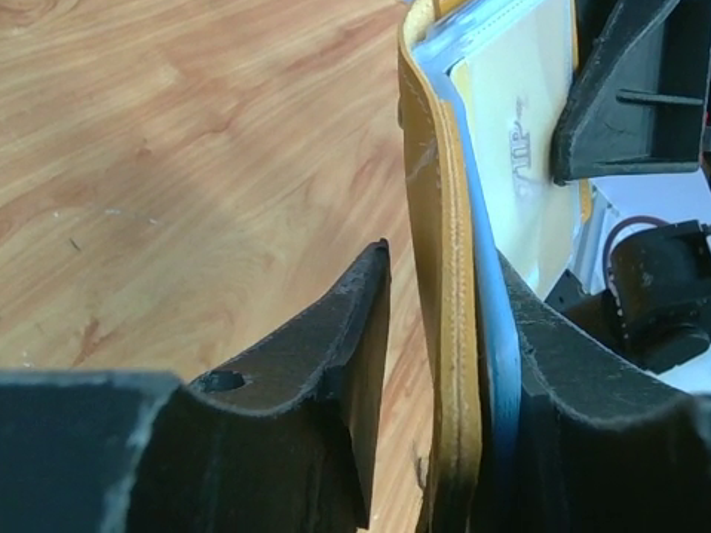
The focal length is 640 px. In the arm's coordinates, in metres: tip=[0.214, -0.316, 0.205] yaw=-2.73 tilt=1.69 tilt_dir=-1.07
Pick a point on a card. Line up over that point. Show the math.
Card: pixel (526, 110)
Spot straight below the gripper: (113, 505)
Offset right in the picture: about 0.001 m
Offset up in the picture: about 0.024 m
Picture right, in the arm's axes = (cos(yaw), sin(yaw)) = (cos(-2.73), sin(-2.73)) = (-0.916, -0.400)
Picture up, in the arm's axes = (-sin(yaw), cos(yaw)) = (0.400, -0.916)
Move = offset right * picture right + offset up * picture up = 0.001 * (-0.916, -0.400) + 0.024 * (0.400, -0.916) = (0.009, -0.022) m
New position = tip + move = (0.214, -0.316) + (0.009, -0.022) = (0.223, -0.338) m
Length of the move = sqrt(0.009^2 + (-0.022)^2) = 0.024 m
Lined up before the move (within 0.02 m)? 0.024 >= 0.02, so no
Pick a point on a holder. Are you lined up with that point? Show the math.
Holder: pixel (440, 207)
Spot straight below the gripper: (113, 505)
Offset right in the picture: about -0.027 m, ignoring height (the point only appears right of the landing spot because of the viewpoint)
Offset up in the picture: about -0.027 m, ignoring height (the point only appears above the landing spot because of the viewpoint)
Picture right, in the arm's axes = (cos(yaw), sin(yaw)) = (cos(-2.73), sin(-2.73)) = (-0.916, -0.400)
Picture up, in the arm's axes = (-sin(yaw), cos(yaw)) = (0.400, -0.916)
Move = offset right * picture right + offset up * picture up = -0.027 * (-0.916, -0.400) + (-0.027) * (0.400, -0.916) = (0.014, 0.036) m
New position = tip + move = (0.214, -0.316) + (0.014, 0.036) = (0.228, -0.280) m
Length of the move = sqrt(0.014^2 + 0.036^2) = 0.039 m
Lined up (within 0.02 m)? 0.039 >= 0.02, so no
